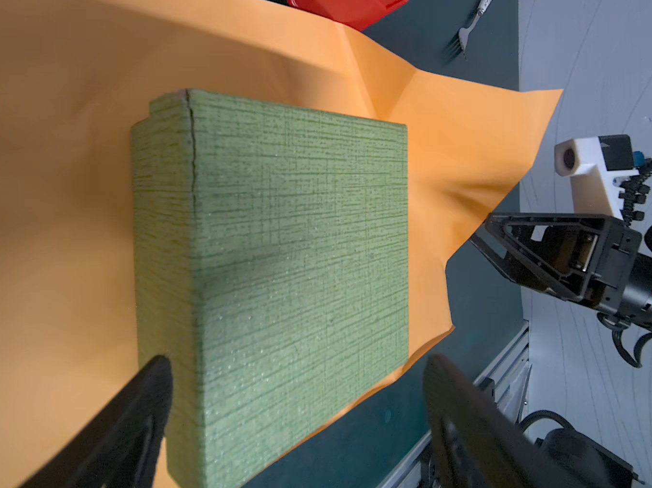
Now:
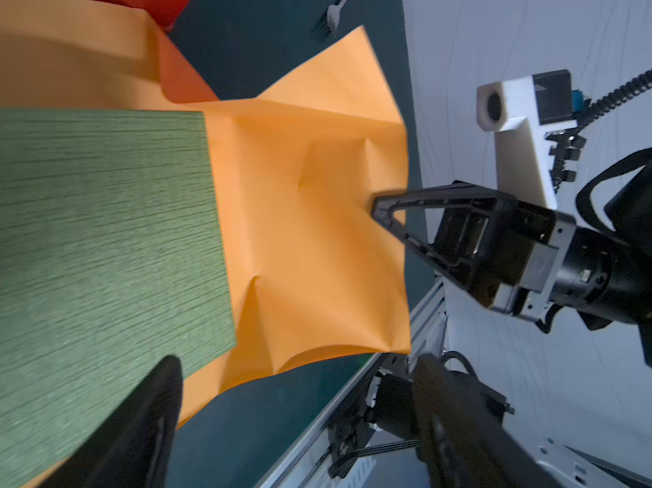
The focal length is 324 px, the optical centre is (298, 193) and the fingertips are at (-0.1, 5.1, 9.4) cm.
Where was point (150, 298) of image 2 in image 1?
[361, 301]
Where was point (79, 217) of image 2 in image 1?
[327, 214]
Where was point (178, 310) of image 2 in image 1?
[377, 316]
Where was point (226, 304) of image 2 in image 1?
[405, 317]
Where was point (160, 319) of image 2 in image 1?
[365, 323]
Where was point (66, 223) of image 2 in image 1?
[320, 218]
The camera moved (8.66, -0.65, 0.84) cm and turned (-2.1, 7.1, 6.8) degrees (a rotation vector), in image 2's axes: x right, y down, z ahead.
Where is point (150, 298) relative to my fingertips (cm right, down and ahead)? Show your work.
In image 1: (361, 301)
Lens distortion: small
Without the rotation = (361, 301) rotated by (2.1, -7.1, -6.8) degrees = (331, 281)
Parallax in x = 331 − 150 = 181 px
Pixels from centre = 331 − 298 = 33 px
Depth = (focal length × move right − pixels from centre × move ahead) ÷ parallax = (324 × 8.66 − 33 × 0.84) ÷ 181 = (2805.84 − 27.72) ÷ 181 = 2778.12 ÷ 181 = 15.3 cm
Right of the camera ≈ -7.0 cm
Down from the camera ≈ 4.7 cm
Offset = (right, down, depth) − fingertips = (-7.0, 4.7, 15.3) − (-0.1, 5.1, 9.4) = (-6.9, -0.4, 5.9) cm
Between the fingers? no
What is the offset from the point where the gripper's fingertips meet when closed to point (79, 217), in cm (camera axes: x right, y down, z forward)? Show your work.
In image 1: (327, 214)
Lens distortion: small
Without the rotation = (327, 214) rotated by (2.1, -7.1, -6.8) degrees = (288, 201)
Parallax in x = 288 − 79 = 209 px
Pixels from centre = 288 − 298 = -10 px
Depth = (focal length × move right − pixels from centre × move ahead) ÷ parallax = (324 × 8.66 − (-10) × 0.84) ÷ 209 = (2805.84 − (-8.4)) ÷ 209 = 2814.24 ÷ 209 = 13.5 cm
Right of the camera = (x − centre x) × depth ÷ focal length = (79 − 298) × 13.5 ÷ 324 = -9.1 cm
Down from the camera = (y − centre y) × depth ÷ focal length = (217 − 193) × 13.5 ÷ 324 = 1.0 cm
Offset = (right, down, depth) − fingertips = (-9.1, 1.0, 13.5) − (-0.1, 5.1, 9.4) = (-9.0, -4.1, 4.1) cm
Between the fingers? no
